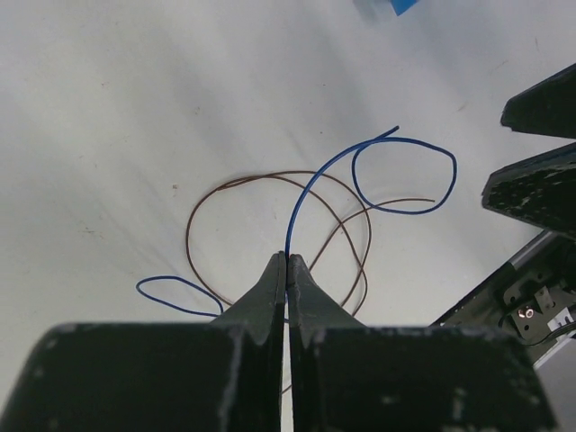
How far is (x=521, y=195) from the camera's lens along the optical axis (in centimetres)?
11.2

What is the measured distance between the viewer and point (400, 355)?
3.2 cm

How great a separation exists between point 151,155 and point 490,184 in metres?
0.228

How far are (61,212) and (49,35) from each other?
12.1cm

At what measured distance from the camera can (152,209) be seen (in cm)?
26.8

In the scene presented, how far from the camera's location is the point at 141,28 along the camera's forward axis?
25.0 cm

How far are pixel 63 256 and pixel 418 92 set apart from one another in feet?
1.046

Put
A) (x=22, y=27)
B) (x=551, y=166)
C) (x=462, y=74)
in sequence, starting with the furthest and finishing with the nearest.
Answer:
(x=462, y=74)
(x=22, y=27)
(x=551, y=166)

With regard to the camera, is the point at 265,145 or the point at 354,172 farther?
the point at 354,172

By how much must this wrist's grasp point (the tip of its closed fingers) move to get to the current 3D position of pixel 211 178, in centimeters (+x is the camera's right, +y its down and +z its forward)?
(-6.1, -4.9, 12.7)

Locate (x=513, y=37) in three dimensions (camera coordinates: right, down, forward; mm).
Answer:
(211, -172, 330)

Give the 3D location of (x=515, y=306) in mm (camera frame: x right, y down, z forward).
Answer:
(233, 91, 363)

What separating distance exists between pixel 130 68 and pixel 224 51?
0.227 ft

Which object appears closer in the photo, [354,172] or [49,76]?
[49,76]

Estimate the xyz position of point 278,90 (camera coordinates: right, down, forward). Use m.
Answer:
(-0.010, -0.103, 0.280)

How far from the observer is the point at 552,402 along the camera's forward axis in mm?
405

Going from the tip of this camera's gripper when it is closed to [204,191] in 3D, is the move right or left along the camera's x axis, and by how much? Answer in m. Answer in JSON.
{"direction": "left", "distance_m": 0.066}

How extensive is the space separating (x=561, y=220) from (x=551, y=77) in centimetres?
7.4

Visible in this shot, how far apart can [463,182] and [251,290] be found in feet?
0.979

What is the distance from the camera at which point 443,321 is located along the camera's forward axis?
1.149 ft

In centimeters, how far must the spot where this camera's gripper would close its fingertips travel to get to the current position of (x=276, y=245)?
14.8

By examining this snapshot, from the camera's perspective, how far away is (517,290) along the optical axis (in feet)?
1.181

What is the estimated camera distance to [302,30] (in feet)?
0.917

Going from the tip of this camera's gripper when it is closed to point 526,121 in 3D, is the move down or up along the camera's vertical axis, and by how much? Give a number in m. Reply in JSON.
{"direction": "up", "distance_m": 0.062}

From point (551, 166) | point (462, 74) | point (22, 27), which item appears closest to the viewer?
point (551, 166)

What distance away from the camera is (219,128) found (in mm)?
273
